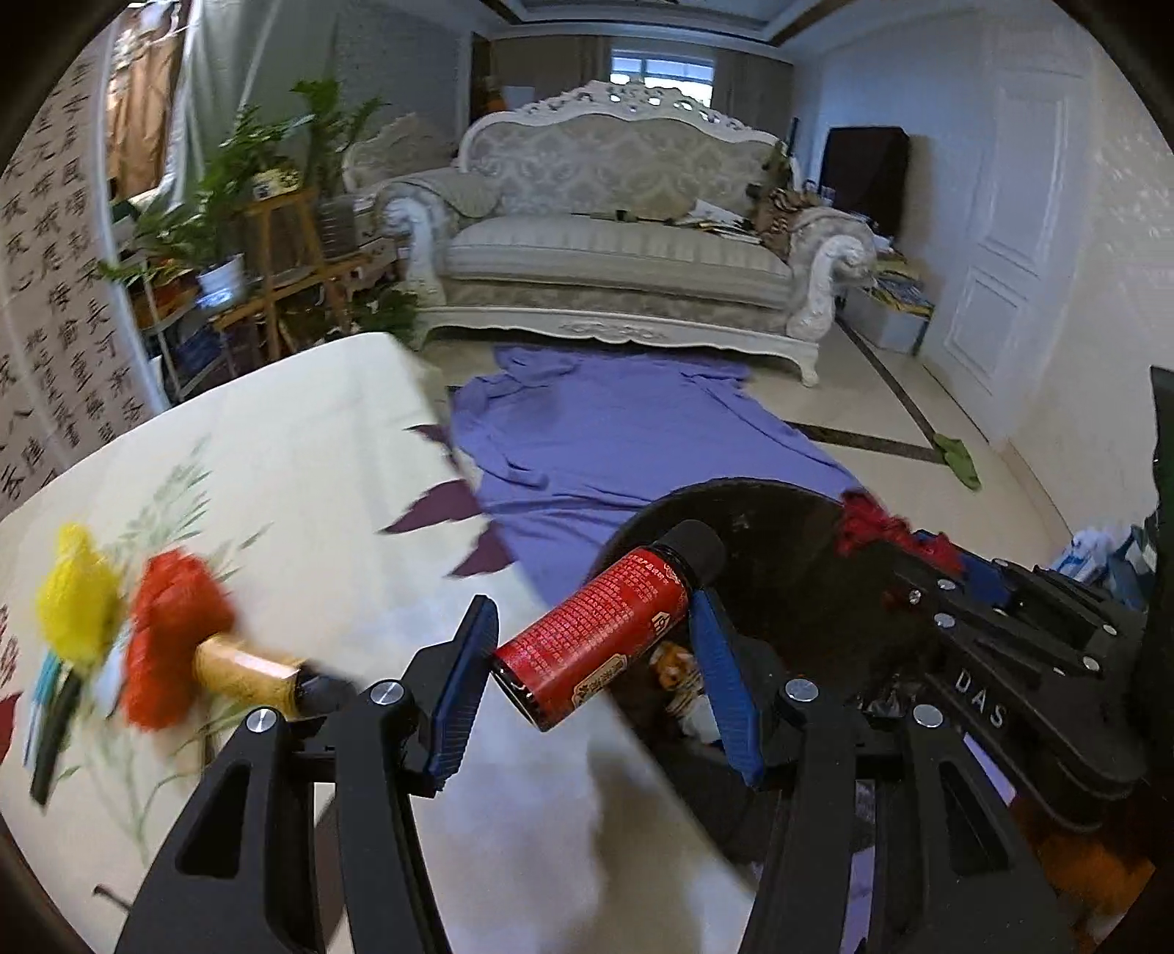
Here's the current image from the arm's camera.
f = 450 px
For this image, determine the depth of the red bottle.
97 mm
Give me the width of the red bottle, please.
22 mm
